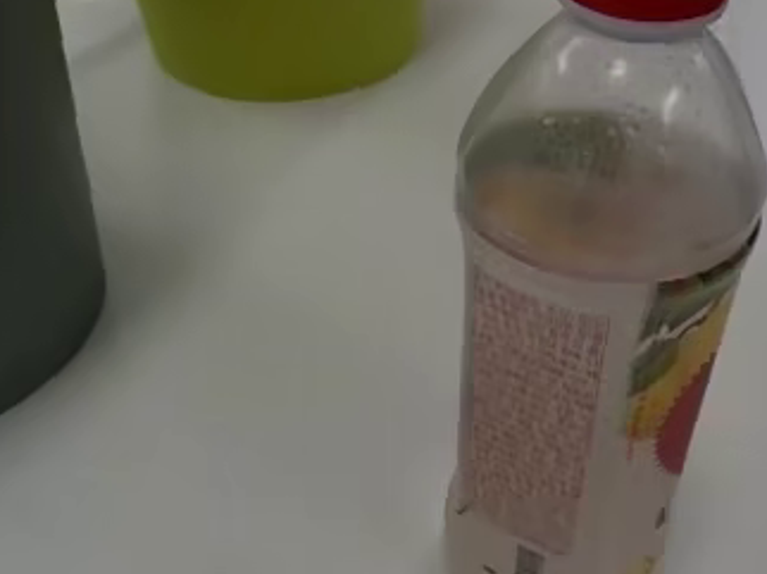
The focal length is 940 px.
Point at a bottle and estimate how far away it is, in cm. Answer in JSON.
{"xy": [610, 206], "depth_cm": 17.9}
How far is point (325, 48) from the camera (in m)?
0.487
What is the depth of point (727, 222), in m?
0.186
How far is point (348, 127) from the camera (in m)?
0.485
